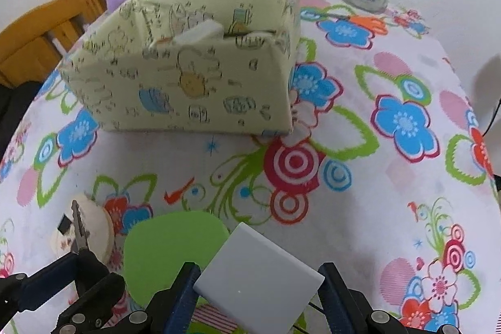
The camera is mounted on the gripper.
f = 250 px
[request] Which vertical line of a 3x3 composition grid lies closer to the pale green cartoon-print box near (x=135, y=81): left or right?
[reply] Left.
[request] Panning which way, left or right, would carry the pale green cartoon-print box near (x=135, y=81) out of view before it ever reaches the centre?
[reply] Right.
